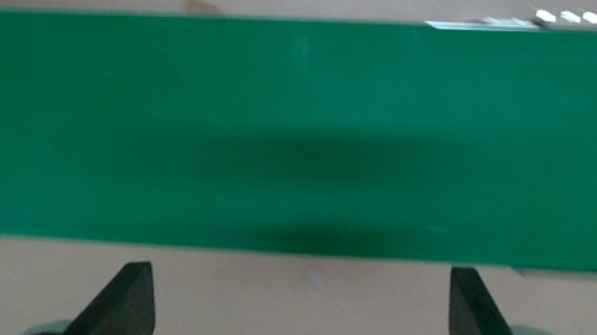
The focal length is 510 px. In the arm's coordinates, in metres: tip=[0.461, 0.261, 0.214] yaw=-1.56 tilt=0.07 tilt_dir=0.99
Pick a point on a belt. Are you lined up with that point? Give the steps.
Belt: pixel (286, 134)
Spot straight below the gripper: (334, 175)
Gap right in the image ≈ -0.029 m
Gap up in the image ≈ 0.025 m
Image right, in the arm's axes = (cos(yaw), sin(yaw)) = (cos(-1.56), sin(-1.56)) = (0.011, -1.000)
Image up, in the arm's axes = (-sin(yaw), cos(yaw)) = (1.000, 0.011)
Move = gap right * image right + gap up * image up = -0.029 * (0.011, -1.000) + 0.025 * (1.000, 0.011) = (0.025, 0.029) m
Target = tip + move = (0.461, 0.261) + (0.025, 0.029) = (0.486, 0.290) m
Length of the move = sqrt(0.025^2 + 0.029^2) = 0.038 m
Lined up (within 0.02 m)? 0.038 >= 0.02, so no
